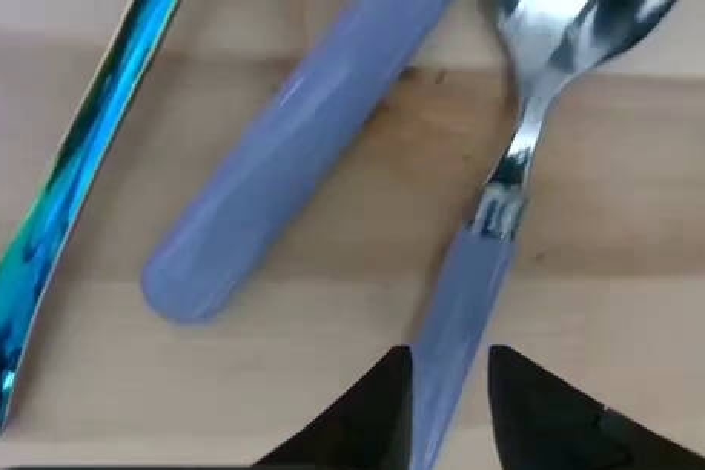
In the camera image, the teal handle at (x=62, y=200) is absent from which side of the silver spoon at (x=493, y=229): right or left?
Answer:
right
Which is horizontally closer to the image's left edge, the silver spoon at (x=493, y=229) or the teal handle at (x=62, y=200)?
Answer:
the teal handle
